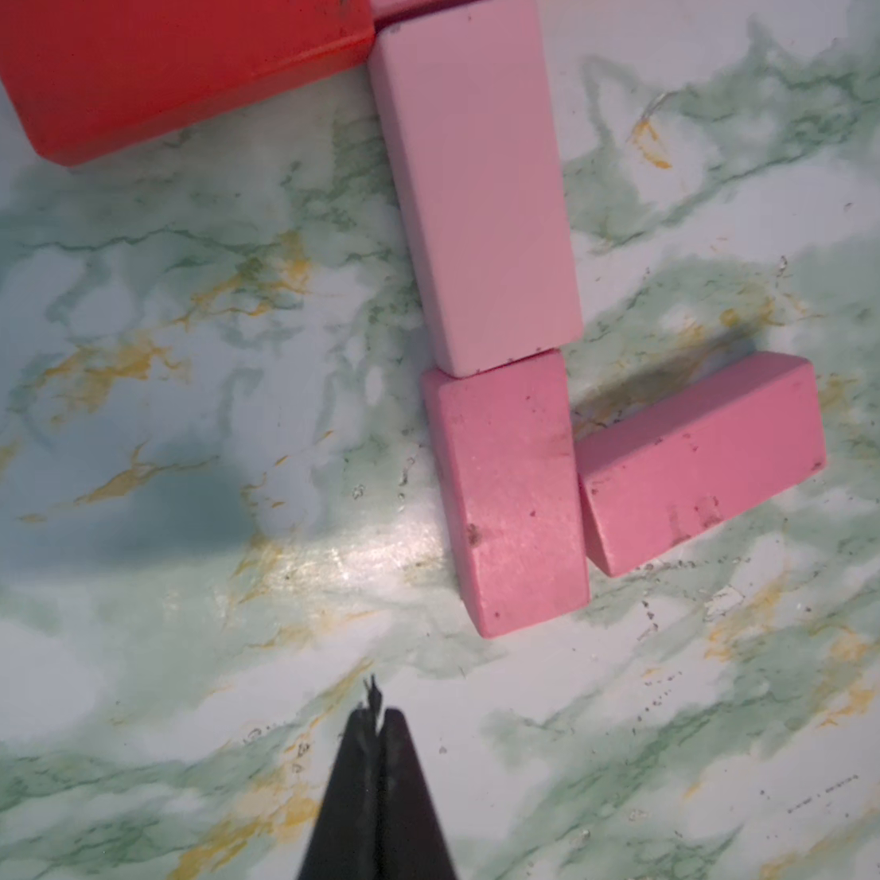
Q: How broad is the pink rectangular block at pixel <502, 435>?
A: 3.1 cm
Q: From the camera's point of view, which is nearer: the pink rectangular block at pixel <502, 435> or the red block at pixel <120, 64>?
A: the red block
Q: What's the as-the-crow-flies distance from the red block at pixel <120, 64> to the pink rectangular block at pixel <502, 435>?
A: 9.5 cm
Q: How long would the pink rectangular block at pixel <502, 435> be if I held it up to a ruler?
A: 6.1 cm
